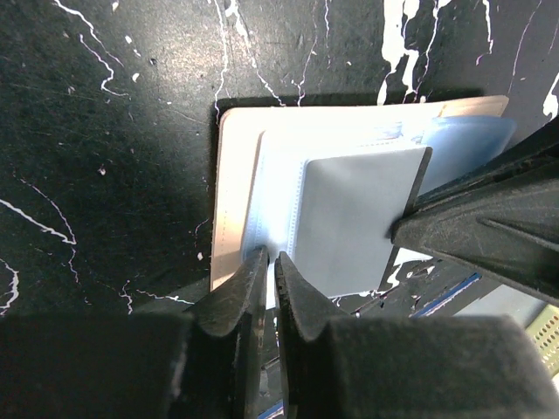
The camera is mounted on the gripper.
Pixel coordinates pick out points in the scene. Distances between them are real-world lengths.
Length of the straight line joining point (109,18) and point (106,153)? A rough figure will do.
~0.04 m
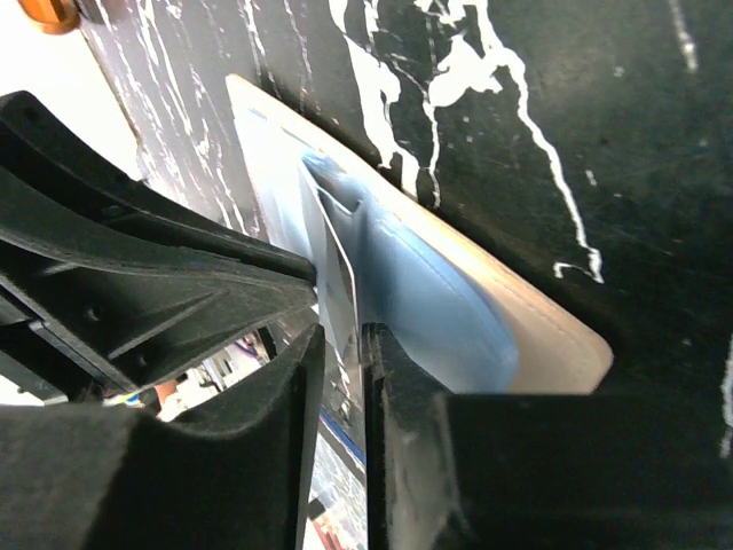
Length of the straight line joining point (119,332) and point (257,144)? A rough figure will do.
~0.09 m
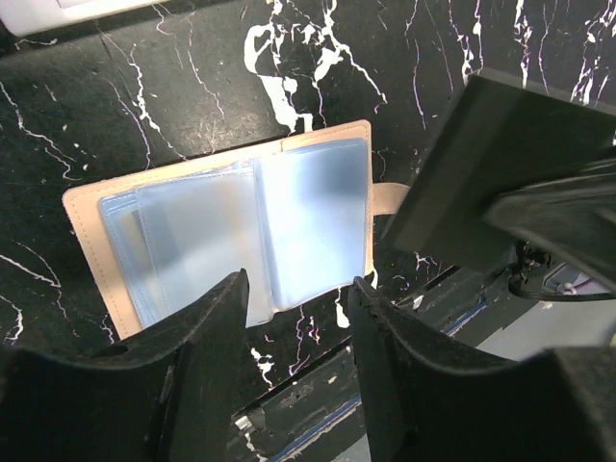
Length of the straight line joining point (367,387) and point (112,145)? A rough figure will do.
~0.14 m
